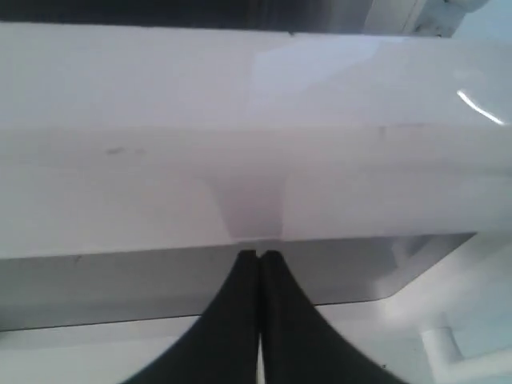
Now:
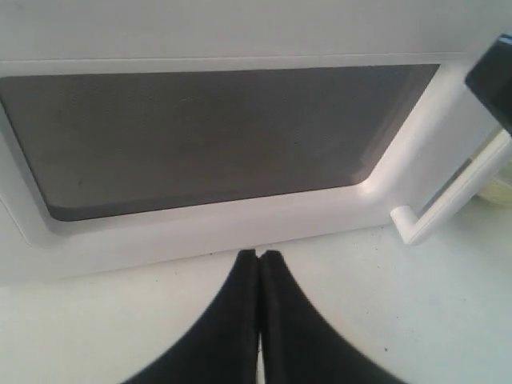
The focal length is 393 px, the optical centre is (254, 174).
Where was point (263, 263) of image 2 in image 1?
on the gripper
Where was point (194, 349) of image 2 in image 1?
on the gripper
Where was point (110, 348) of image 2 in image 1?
out of view
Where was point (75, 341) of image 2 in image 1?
out of view
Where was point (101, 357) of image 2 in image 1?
out of view
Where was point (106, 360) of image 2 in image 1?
out of view
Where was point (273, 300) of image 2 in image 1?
on the gripper
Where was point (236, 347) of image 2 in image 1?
on the gripper
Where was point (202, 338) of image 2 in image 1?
on the gripper
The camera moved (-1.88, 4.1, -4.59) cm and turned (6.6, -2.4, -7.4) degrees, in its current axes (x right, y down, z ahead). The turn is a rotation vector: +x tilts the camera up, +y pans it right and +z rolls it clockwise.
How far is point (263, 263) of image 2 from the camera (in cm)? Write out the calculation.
In image 1: it moves with the camera, so can't triangulate
Depth by eye: about 10.6 cm
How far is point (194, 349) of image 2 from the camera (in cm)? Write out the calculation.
In image 1: it moves with the camera, so can't triangulate
Depth by eye: about 6.8 cm
